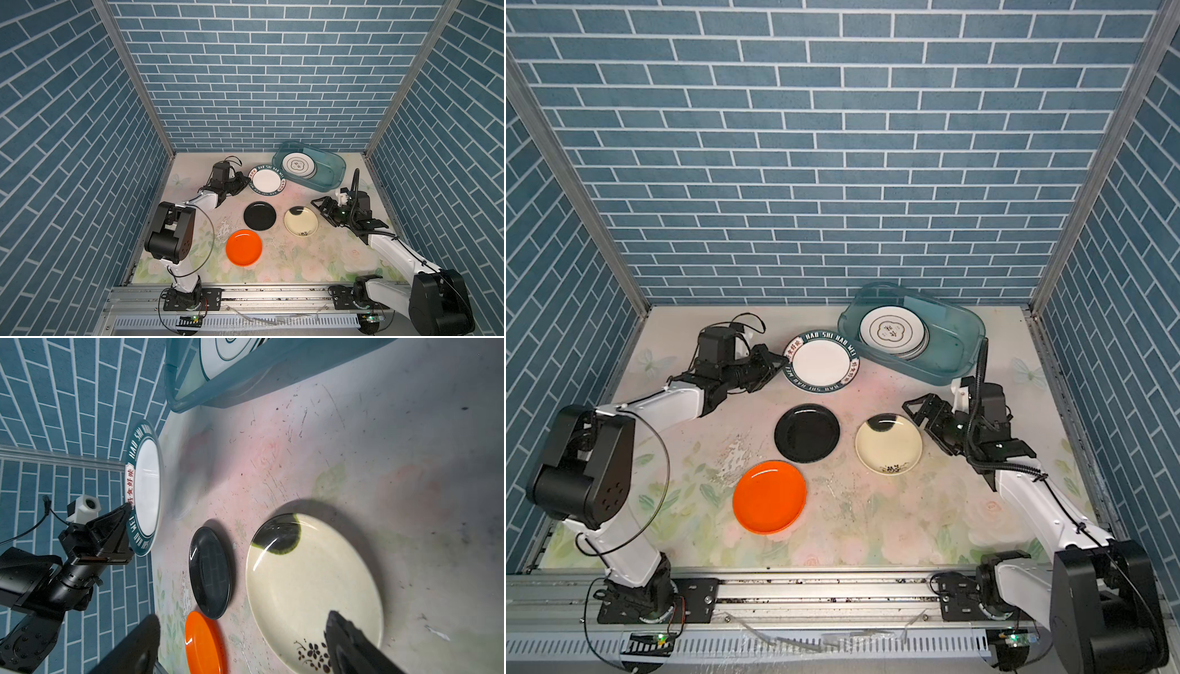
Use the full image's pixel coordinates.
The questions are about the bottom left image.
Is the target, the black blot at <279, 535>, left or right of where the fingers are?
Hmm, right.
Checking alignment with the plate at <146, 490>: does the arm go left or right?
Looks like left.
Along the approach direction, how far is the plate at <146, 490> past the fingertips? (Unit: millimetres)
About 216 millimetres along the axis.
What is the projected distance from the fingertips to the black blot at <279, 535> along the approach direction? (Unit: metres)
0.120 metres more.
